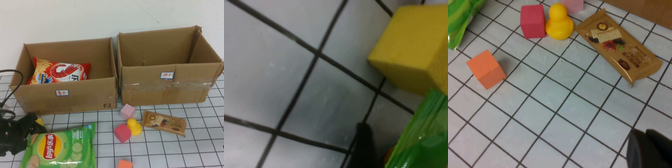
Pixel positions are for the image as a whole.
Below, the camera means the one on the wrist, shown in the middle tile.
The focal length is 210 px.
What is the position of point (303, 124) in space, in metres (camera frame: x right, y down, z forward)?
(-0.016, 0.019, 0.106)

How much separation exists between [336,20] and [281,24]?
28 mm

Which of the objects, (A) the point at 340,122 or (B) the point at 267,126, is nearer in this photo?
(B) the point at 267,126

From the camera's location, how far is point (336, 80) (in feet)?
0.367

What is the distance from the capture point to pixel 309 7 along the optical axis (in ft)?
0.312

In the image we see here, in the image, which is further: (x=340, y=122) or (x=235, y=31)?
(x=340, y=122)

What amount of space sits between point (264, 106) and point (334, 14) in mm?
54

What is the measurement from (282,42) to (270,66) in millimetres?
12

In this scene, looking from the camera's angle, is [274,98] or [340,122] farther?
[340,122]

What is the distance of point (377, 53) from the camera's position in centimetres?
11.6

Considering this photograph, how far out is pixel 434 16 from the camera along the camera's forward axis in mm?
100

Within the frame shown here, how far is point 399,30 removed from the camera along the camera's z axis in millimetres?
112

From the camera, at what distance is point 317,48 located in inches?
4.00

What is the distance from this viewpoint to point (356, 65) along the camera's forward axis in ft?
0.385

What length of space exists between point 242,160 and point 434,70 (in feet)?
0.304

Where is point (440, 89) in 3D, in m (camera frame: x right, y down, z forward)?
(0.049, 0.001, 0.100)

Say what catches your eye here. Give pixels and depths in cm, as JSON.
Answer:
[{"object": "yellow block", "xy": [413, 49], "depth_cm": 10.0}]

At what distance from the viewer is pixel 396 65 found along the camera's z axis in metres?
0.104
